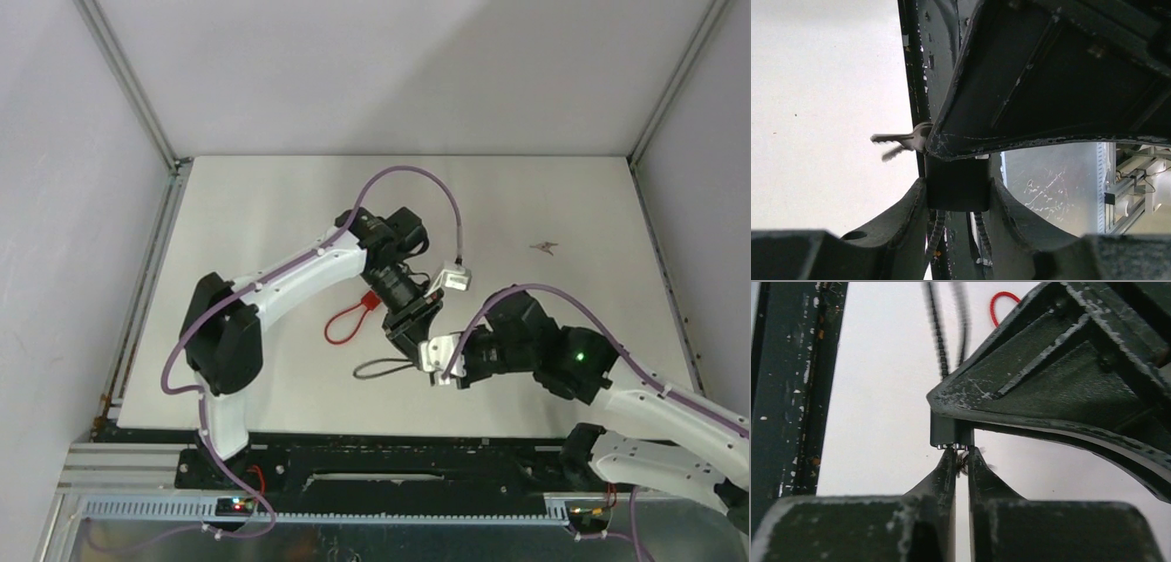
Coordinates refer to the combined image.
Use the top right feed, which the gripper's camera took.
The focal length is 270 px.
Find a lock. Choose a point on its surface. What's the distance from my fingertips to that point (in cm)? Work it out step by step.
Where the fingertips would meet: pixel (960, 183), depth ≈ 14.9 cm
Lock: pixel (957, 181), depth ≈ 13.2 cm
Ahead = object depth - fingertip depth = 13.2 - 14.9 = -1.7 cm
Right of the fingertips ≈ -0.1 cm
Down from the fingertips ≈ -0.3 cm
Straight-line distance = √(ahead² + right² + down²) = √((-1.7)² + (-0.1)² + (-0.3)²) = 1.7 cm
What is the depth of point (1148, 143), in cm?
8.0
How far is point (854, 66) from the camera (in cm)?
26.8
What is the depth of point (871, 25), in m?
0.276
